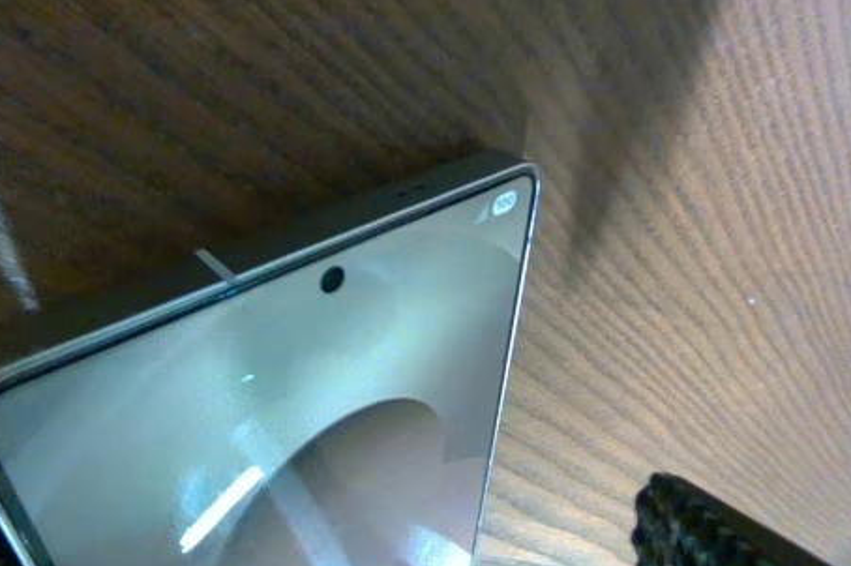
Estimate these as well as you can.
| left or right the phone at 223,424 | left |
